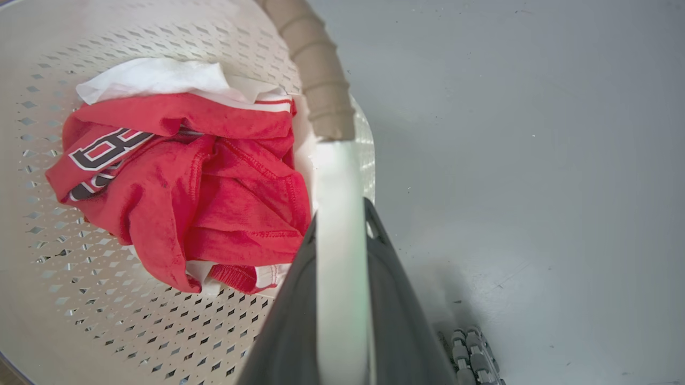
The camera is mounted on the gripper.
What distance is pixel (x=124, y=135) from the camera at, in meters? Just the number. 0.214
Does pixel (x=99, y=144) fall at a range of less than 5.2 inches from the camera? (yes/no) No
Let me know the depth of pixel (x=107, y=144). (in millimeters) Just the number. 213
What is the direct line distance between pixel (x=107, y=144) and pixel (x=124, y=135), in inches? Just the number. 0.6
